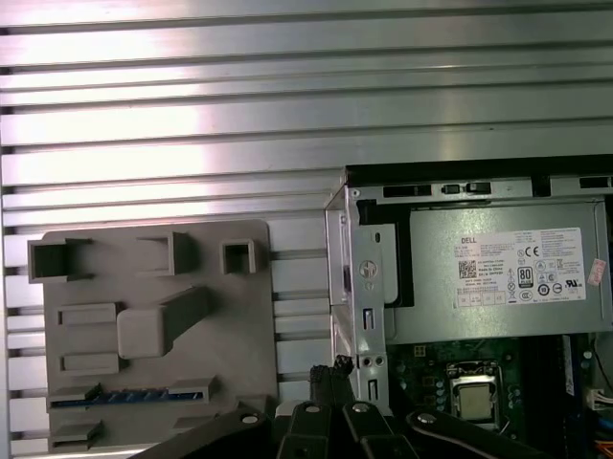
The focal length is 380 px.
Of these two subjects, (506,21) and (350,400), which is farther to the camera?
(506,21)

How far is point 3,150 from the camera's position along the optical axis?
0.373 m

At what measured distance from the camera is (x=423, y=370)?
1.161ft

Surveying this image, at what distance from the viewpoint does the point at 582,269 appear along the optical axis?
0.219m

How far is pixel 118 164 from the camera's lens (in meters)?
0.373

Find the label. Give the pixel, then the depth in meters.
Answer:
(517, 267), 0.219 meters

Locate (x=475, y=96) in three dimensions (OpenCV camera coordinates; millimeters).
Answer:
(172, -140, 383)

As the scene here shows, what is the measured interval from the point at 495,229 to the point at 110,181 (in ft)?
1.131

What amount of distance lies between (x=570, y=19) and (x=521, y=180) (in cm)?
30.4

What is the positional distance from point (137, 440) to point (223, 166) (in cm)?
27.6

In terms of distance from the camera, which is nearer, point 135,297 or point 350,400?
point 350,400

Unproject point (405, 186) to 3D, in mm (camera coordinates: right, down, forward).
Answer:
(55, -26, 209)

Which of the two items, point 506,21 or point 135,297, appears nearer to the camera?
point 135,297

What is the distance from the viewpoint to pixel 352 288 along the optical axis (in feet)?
0.668

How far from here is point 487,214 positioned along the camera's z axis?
0.716 ft

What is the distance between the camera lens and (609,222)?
0.247 meters

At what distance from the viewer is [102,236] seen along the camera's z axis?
365 millimetres

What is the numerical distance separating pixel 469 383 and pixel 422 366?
4.6cm
